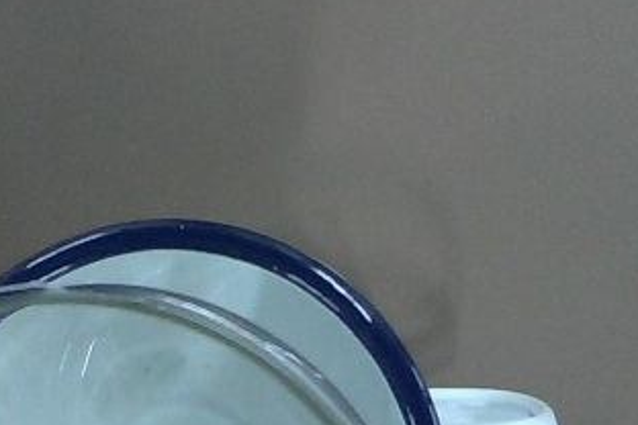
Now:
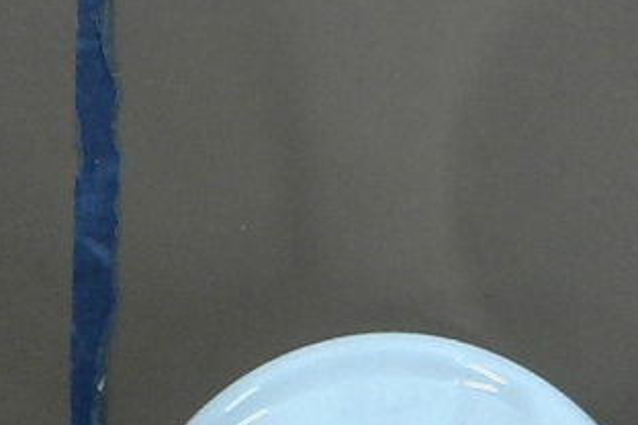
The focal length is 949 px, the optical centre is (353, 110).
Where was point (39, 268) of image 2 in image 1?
out of view
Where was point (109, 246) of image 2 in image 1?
out of view
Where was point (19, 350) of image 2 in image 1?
out of view
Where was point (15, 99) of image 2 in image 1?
out of view
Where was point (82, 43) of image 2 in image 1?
out of view
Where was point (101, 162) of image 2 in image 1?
out of view
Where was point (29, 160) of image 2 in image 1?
out of view
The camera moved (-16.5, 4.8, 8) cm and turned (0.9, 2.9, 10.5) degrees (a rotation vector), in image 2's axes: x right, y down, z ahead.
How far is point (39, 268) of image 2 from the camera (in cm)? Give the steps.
Match in image 1: out of view, so can't triangulate
Depth by eye ≈ 20.2 cm
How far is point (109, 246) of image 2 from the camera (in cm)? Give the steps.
Match in image 1: out of view, so can't triangulate
Depth by eye ≈ 20.2 cm
